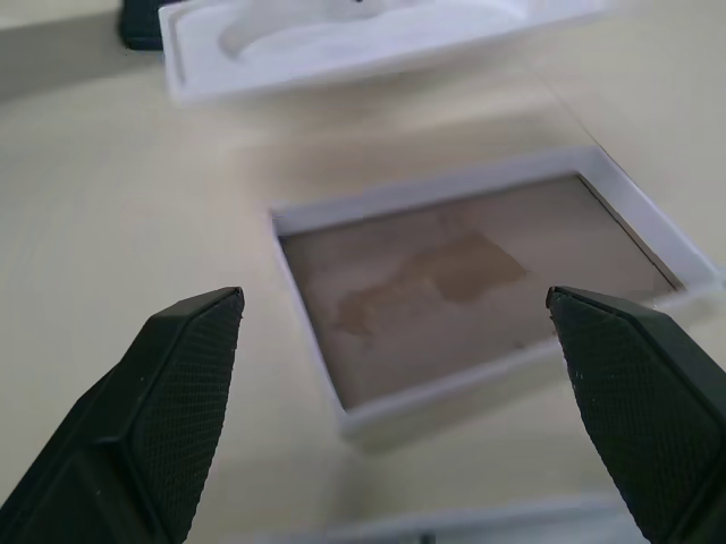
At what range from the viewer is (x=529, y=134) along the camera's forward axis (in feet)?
0.847

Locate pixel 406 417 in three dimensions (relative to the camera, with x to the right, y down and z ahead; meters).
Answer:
(0.017, 0.051, 0.155)

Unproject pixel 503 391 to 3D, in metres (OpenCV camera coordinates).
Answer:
(0.053, 0.043, 0.160)

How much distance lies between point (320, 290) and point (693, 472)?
0.139m

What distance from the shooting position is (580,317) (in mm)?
90

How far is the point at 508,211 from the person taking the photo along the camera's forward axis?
220 mm

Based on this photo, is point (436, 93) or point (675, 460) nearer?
point (675, 460)

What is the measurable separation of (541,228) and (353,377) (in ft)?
0.395

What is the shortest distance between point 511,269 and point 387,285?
57mm

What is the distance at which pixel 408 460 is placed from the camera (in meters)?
0.147

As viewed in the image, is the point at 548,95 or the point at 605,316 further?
the point at 548,95

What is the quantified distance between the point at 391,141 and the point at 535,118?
0.310 ft

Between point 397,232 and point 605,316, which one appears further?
point 397,232

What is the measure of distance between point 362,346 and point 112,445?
0.120m

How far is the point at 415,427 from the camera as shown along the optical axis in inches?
6.03

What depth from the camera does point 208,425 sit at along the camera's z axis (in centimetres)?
7.9

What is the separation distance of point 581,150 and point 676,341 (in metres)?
0.213

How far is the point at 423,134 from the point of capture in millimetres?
251

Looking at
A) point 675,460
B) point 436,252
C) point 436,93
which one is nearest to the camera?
point 675,460

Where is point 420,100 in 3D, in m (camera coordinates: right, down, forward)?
(0.039, -0.104, 0.272)

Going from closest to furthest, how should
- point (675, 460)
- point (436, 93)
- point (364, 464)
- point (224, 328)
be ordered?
point (675, 460), point (224, 328), point (364, 464), point (436, 93)

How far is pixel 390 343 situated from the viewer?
0.173 metres

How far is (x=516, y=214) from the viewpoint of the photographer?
0.717 feet
